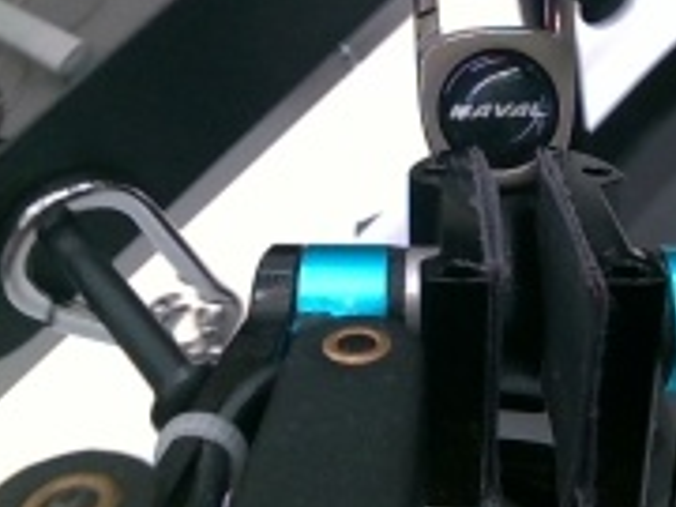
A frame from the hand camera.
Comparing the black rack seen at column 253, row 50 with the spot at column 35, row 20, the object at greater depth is the spot at column 35, row 20.
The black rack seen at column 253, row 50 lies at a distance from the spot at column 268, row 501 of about seven centimetres.
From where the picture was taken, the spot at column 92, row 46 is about one hundred forty-five centimetres away.
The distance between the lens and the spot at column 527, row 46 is nine centimetres.
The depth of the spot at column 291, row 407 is seven centimetres.
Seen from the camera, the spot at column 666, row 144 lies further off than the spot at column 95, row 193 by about seventeen centimetres.
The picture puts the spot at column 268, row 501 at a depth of six centimetres.
